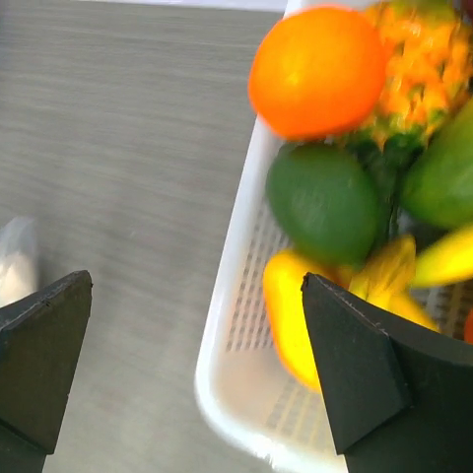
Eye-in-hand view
| approach-axis distance from fingertips to the green fruit | 0.077m |
| the white basket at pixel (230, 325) distance along gripper axis | 0.038m |
| the green fruit sideways distance from gripper | Right: 0.074m |
| the white basket lateral position vs fingertips | Right: 0.022m |
